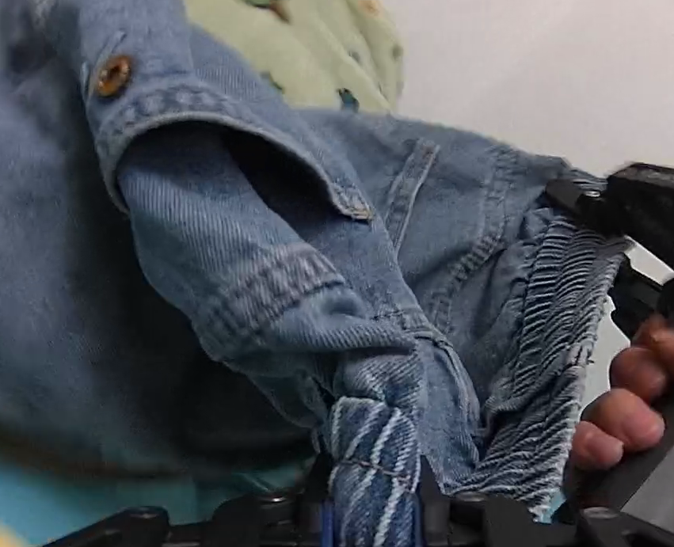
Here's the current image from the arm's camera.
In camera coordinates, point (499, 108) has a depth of 46.6 inches.
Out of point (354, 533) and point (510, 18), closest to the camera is point (354, 533).
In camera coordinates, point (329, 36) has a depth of 27.9 inches.
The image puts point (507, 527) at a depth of 3.5 inches.
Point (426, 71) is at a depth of 47.3 inches.
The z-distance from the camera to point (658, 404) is 7.7 inches.
